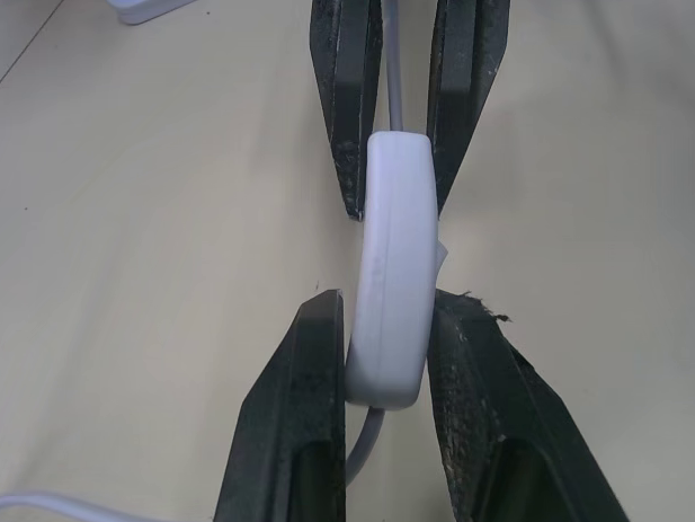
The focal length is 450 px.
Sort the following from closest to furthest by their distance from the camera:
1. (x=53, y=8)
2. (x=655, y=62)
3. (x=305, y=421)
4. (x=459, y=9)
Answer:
(x=305, y=421) < (x=459, y=9) < (x=655, y=62) < (x=53, y=8)

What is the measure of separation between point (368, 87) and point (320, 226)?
7.6 centimetres

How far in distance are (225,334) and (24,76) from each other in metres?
0.240

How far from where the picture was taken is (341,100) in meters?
0.104

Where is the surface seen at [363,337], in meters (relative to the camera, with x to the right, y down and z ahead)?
(0.003, 0.013, 0.078)

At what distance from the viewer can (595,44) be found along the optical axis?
0.194 meters

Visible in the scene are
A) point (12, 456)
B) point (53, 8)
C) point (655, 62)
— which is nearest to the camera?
point (12, 456)

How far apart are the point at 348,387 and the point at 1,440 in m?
0.152

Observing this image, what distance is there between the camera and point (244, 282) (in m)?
0.170

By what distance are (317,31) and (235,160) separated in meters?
0.104

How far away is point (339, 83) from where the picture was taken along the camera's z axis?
0.104 metres

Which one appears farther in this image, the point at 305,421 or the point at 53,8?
the point at 53,8

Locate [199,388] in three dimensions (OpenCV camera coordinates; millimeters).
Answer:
(-51, 44, 152)

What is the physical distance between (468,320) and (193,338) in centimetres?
11.8

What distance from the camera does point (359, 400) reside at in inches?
3.12

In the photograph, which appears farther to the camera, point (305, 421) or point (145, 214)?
point (145, 214)

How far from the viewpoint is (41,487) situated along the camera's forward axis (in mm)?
144

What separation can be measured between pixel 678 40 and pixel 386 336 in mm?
203

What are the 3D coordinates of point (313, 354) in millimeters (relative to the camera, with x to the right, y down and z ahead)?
(-5, 15, 70)

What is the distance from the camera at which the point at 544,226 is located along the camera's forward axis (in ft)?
0.515

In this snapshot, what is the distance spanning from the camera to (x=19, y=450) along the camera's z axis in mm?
153

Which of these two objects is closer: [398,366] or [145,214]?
[398,366]

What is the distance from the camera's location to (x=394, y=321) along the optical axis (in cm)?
7.8
